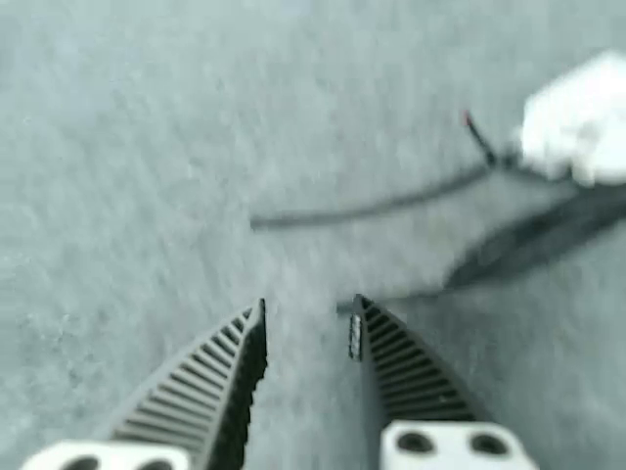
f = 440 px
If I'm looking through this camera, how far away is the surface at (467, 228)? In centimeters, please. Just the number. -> 17.2
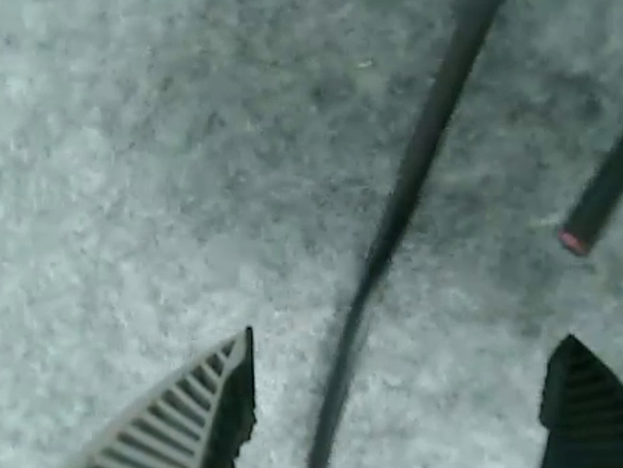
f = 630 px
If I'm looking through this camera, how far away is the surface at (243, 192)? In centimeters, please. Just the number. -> 14.4
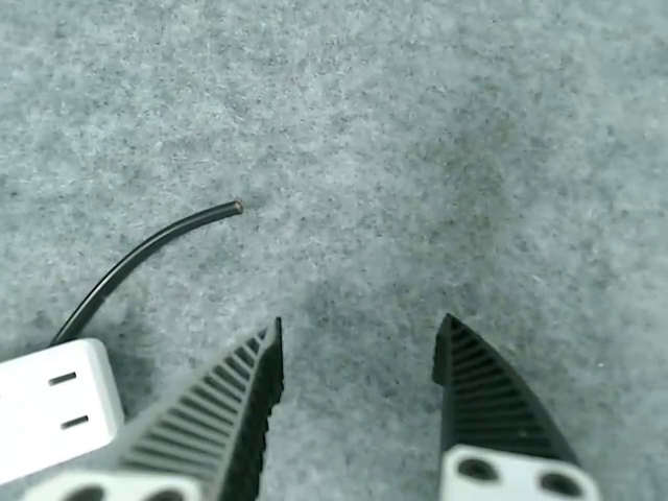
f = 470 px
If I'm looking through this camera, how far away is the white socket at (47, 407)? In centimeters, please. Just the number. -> 11.3
